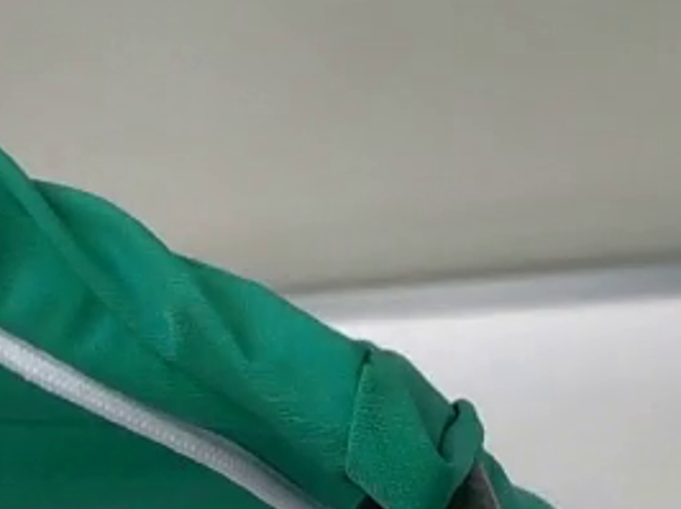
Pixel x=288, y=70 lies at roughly 73.6 cm from the camera.
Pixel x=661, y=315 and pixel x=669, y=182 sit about 10.1 cm from each other.
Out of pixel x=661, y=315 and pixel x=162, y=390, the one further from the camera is pixel x=661, y=315.
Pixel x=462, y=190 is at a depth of 77.9 cm.
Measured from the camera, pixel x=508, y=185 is 76.8 cm away.
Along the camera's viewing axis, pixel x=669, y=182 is 73.4 cm out.
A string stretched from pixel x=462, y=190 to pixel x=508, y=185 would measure 3.6 cm.
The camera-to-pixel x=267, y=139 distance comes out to 78.3 cm.
